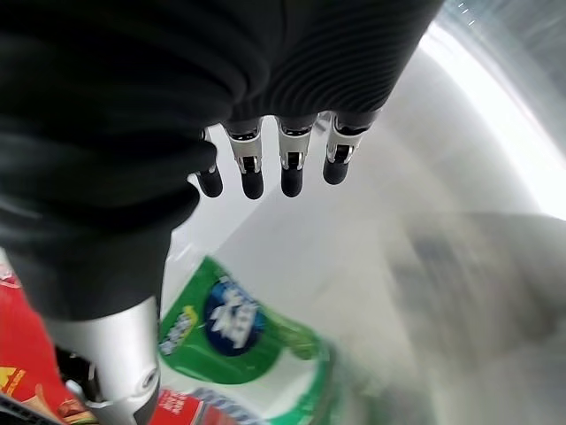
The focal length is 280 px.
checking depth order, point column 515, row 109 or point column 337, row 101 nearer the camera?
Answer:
Point column 337, row 101.
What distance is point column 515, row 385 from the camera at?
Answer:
5.9 in.
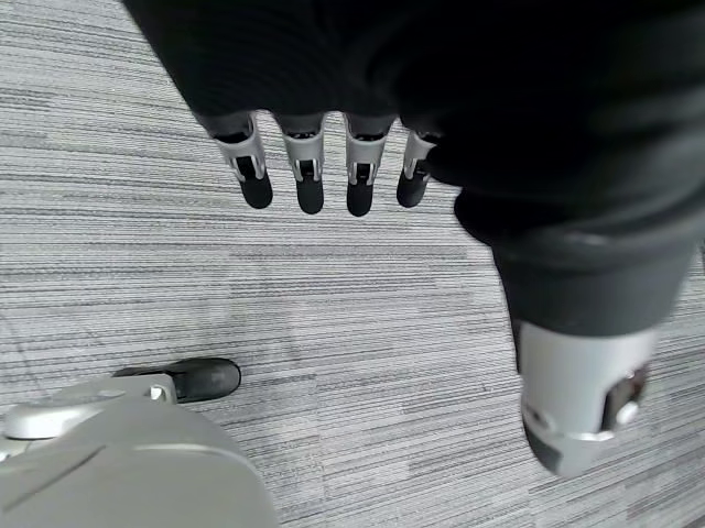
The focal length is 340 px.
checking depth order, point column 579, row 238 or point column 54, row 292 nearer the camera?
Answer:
Point column 579, row 238.
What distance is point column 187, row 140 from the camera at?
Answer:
24.3 in.
